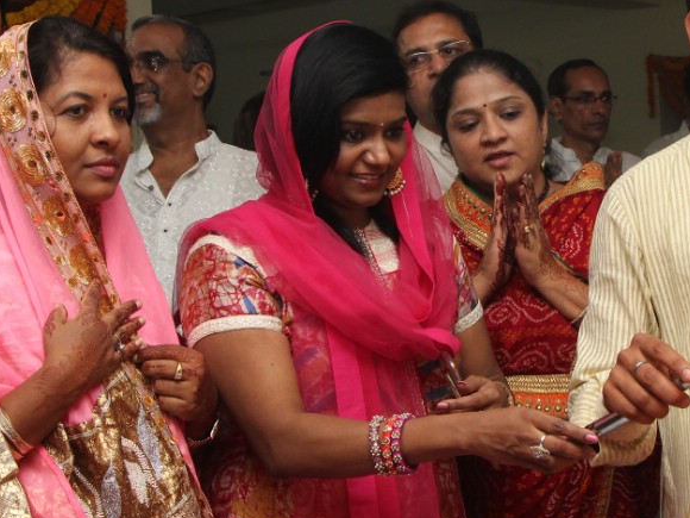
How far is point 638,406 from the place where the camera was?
1754mm

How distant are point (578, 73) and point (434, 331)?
394 centimetres

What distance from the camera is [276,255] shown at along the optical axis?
2.28m

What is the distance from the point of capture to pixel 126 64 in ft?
7.56

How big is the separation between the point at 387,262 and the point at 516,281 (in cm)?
61

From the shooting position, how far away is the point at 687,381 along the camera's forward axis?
1.66 metres

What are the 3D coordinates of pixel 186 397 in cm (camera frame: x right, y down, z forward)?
(-28, 24, 223)

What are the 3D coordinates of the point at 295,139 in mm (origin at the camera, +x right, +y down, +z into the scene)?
(-91, -223, 2357)

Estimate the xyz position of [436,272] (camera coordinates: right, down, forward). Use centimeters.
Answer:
(18, 3, 248)

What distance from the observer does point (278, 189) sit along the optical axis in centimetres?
241

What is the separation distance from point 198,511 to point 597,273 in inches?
31.7

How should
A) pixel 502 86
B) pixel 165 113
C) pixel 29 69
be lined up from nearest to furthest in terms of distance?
pixel 29 69 → pixel 502 86 → pixel 165 113

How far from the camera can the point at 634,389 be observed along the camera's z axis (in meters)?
1.75

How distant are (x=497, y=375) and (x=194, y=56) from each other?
77.8 inches

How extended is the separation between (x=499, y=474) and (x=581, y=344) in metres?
0.83

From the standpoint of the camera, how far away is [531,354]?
2945 millimetres

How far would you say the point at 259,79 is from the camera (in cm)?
1404

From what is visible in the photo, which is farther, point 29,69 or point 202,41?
point 202,41

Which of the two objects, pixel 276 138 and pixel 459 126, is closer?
pixel 276 138

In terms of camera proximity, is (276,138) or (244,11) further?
(244,11)

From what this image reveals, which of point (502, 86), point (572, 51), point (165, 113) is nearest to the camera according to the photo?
point (502, 86)

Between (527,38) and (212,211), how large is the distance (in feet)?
26.7

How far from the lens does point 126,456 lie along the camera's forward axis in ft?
6.94
